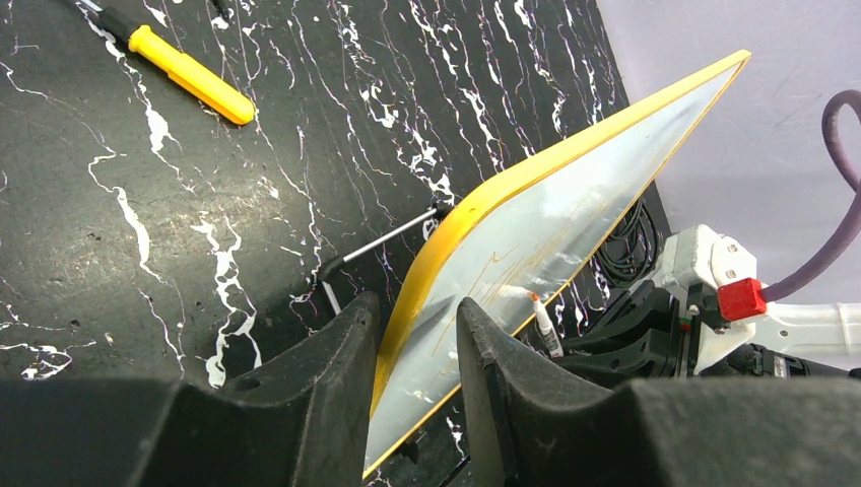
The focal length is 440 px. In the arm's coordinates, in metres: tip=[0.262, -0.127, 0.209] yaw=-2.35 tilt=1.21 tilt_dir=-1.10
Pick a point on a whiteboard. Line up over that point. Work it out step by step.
Whiteboard: pixel (491, 232)
Spot straight below the gripper: (234, 320)
Offset right in the picture ≈ 0.001 m
Offset up in the picture ≈ 0.018 m
Picture right, in the arm's axes = (cos(yaw), sin(yaw)) = (cos(-2.35), sin(-2.35)) = (-0.703, -0.711)
Picture up, in the arm's axes = (-sin(yaw), cos(yaw)) = (0.711, -0.703)
Move = offset right × picture right + offset up × picture up = 0.001 × (-0.703, -0.711) + 0.018 × (0.711, -0.703) = (0.012, -0.013) m
Goal = tip + move = (0.262, -0.127) + (0.012, -0.013) = (0.274, -0.140) m
Distance to move = √(0.012² + (-0.013)²) = 0.018 m
Lined up to begin with (within 0.02 m)? 0.018 < 0.02, so yes
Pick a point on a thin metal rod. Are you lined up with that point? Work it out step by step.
Thin metal rod: pixel (428, 213)
Spot straight below the gripper: (234, 320)
Offset right in the picture ≈ 0.170 m
Offset up in the picture ≈ 0.107 m
Picture right, in the arm's axes = (cos(yaw), sin(yaw)) = (cos(-2.35), sin(-2.35)) = (-0.703, -0.711)
Picture up, in the arm's axes = (-sin(yaw), cos(yaw)) = (0.711, -0.703)
Move = offset right × picture right + offset up × picture up = 0.170 × (-0.703, -0.711) + 0.107 × (0.711, -0.703) = (-0.043, -0.196) m
Goal = tip + move = (0.262, -0.127) + (-0.043, -0.196) = (0.219, -0.323) m
Distance to move = √((-0.043)² + (-0.196)²) = 0.201 m
Lined up (within 0.02 m)? 0.201 ≥ 0.02, so no
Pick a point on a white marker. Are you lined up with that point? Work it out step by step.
White marker: pixel (545, 332)
Spot straight below the gripper: (234, 320)
Offset right in the picture ≈ 0.211 m
Offset up in the picture ≈ -0.006 m
Picture right, in the arm's axes = (cos(yaw), sin(yaw)) = (cos(-2.35), sin(-2.35)) = (-0.703, -0.711)
Picture up, in the arm's axes = (-sin(yaw), cos(yaw)) = (0.711, -0.703)
Move = offset right × picture right + offset up × picture up = 0.211 × (-0.703, -0.711) + (-0.006) × (0.711, -0.703) = (-0.153, -0.146) m
Goal = tip + move = (0.262, -0.127) + (-0.153, -0.146) = (0.109, -0.273) m
Distance to move = √((-0.153)² + (-0.146)²) = 0.211 m
Lined up (within 0.02 m)? 0.211 ≥ 0.02, so no
